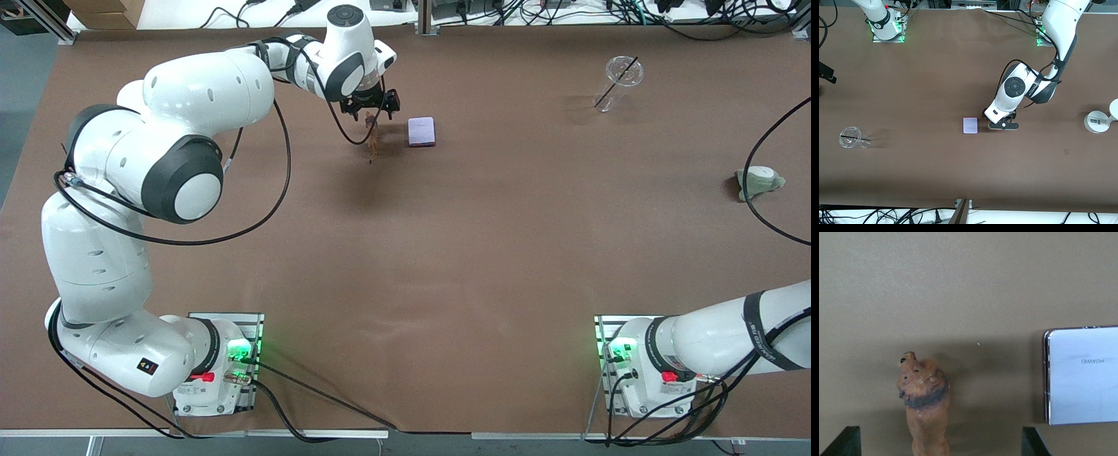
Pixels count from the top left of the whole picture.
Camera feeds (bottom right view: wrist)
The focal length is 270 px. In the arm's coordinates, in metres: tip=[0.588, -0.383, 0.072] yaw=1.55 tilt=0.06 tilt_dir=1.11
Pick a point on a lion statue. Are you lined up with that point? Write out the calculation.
Lion statue: pixel (923, 420)
Spot straight below the gripper: (942, 413)
Error right in the image ≈ -0.013 m
Error up in the image ≈ -0.003 m
Image right, in the arm's axes = (cos(yaw), sin(yaw)) = (cos(1.55), sin(1.55)) = (0.021, 1.000)
Image up, in the arm's axes = (-sin(yaw), cos(yaw)) = (-1.000, 0.021)
Move = error right × image right + error up × image up = -0.013 × (0.021, 1.000) + (-0.003) × (-1.000, 0.021) = (0.003, -0.013) m
New position = tip + move = (0.588, -0.383) + (0.003, -0.013) = (0.591, -0.396) m
Distance to move = √(0.003² + (-0.013)²) = 0.013 m
Lined up (within 0.02 m)? 0.013 < 0.02, so yes
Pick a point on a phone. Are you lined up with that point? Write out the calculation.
Phone: pixel (1090, 375)
Spot straight below the gripper: (942, 413)
Error right in the image ≈ 0.129 m
Error up in the image ≈ 0.012 m
Image right, in the arm's axes = (cos(yaw), sin(yaw)) = (cos(1.55), sin(1.55)) = (0.021, 1.000)
Image up, in the arm's axes = (-sin(yaw), cos(yaw)) = (-1.000, 0.021)
Move = error right × image right + error up × image up = 0.129 × (0.021, 1.000) + 0.012 × (-1.000, 0.021) = (-0.009, 0.129) m
New position = tip + move = (0.588, -0.383) + (-0.009, 0.129) = (0.579, -0.254) m
Distance to move = √((-0.009)² + 0.129²) = 0.129 m
Lined up (within 0.02 m)? 0.129 ≥ 0.02, so no
